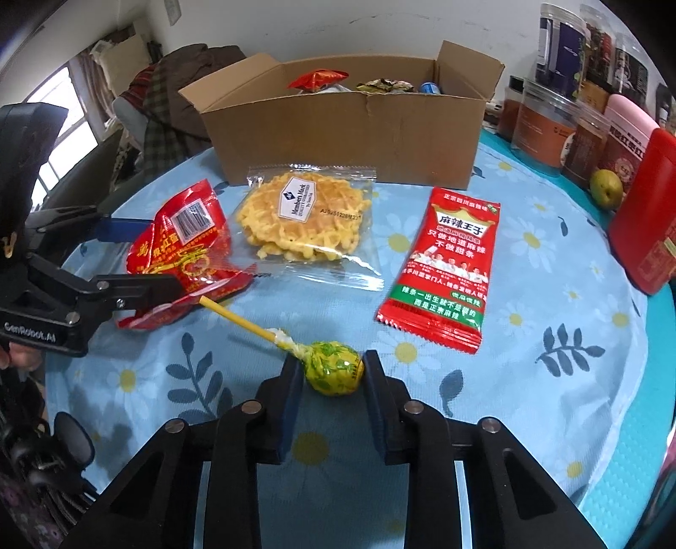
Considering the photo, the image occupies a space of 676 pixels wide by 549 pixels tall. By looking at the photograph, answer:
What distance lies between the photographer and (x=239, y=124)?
17.2 cm

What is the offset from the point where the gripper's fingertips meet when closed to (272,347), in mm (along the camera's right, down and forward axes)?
(-34, -5, 6)

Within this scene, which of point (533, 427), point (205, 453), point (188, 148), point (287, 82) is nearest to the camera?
point (205, 453)

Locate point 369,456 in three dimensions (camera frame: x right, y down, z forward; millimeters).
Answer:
(16, 75, 98)

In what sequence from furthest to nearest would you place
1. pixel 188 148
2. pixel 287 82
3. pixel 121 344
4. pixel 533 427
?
pixel 188 148, pixel 287 82, pixel 121 344, pixel 533 427

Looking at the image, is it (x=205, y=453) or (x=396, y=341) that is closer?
(x=205, y=453)

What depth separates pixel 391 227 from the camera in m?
0.176

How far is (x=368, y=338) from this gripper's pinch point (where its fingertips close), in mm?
20

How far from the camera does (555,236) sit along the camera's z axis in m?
0.157

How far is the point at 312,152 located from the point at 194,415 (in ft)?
0.662

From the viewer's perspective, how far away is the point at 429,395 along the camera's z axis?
112 millimetres

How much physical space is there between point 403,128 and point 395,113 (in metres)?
0.013

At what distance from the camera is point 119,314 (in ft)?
0.500

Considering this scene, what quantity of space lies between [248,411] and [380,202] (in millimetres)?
170

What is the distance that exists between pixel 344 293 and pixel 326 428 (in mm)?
75

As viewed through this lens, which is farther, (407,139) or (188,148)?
(188,148)

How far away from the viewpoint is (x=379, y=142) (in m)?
0.173

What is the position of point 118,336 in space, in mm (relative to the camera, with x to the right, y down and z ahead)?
(-160, 36, 143)

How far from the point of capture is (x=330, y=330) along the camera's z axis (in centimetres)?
13.8

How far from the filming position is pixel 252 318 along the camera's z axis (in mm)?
146

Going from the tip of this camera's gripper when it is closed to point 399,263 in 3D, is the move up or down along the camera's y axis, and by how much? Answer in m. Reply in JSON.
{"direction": "up", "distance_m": 0.052}

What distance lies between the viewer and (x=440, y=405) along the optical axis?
0.108 metres

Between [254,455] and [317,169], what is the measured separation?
0.195 meters

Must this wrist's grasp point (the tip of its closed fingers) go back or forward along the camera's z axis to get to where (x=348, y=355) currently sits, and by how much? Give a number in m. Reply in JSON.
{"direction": "back", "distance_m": 0.022}

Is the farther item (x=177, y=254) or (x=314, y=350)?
(x=177, y=254)

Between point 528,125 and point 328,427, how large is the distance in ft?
1.166

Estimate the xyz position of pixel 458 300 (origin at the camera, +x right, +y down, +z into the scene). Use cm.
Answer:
(6.8, 0.6, 13.0)
